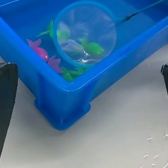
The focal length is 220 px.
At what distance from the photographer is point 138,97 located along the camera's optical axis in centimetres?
25.9

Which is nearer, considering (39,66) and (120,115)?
(39,66)

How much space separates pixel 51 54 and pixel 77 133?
0.099m

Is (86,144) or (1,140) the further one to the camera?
(86,144)

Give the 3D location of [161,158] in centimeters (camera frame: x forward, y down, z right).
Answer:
(22.5, 7.7, 8.0)

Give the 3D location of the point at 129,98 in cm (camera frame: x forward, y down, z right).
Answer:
(25.7, 1.7, 5.3)

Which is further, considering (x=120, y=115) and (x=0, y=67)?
(x=120, y=115)

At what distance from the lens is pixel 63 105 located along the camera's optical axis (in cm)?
19.0

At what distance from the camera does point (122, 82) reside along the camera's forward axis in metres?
0.268

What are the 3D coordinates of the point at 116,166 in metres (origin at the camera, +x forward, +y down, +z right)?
(0.212, 0.081, 0.031)

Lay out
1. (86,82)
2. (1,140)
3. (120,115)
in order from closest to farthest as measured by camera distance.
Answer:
(1,140) → (86,82) → (120,115)

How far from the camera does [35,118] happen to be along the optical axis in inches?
8.91

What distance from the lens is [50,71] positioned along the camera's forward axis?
17.1 centimetres

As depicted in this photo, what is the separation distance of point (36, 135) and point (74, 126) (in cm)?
3.9

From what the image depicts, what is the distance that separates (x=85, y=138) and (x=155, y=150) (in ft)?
0.244

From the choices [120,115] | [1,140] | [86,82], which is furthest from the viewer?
[120,115]

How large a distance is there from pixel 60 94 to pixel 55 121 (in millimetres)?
53

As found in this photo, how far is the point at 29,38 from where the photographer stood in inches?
10.56

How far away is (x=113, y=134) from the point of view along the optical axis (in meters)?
0.230

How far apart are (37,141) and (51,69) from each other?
81 millimetres

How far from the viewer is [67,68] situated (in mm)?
247

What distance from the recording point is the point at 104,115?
240mm

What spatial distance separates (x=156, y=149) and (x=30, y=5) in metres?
0.241
